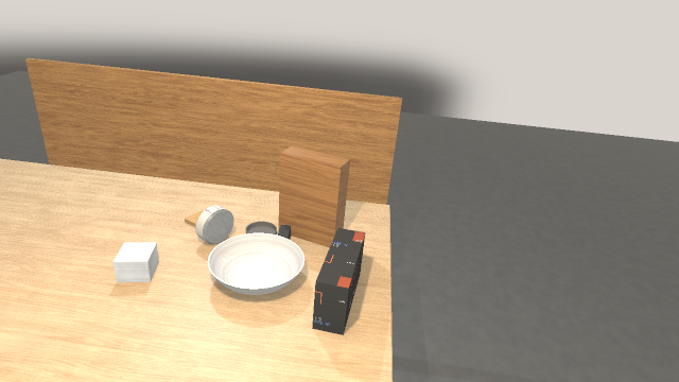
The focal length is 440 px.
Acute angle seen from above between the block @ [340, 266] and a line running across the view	78 deg
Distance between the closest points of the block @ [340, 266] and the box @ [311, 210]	7.8 cm
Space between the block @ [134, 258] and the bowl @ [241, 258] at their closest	11.1 cm
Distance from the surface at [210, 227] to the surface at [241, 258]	10.0 cm
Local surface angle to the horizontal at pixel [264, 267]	2 deg
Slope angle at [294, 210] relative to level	90 deg
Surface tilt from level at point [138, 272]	90 deg
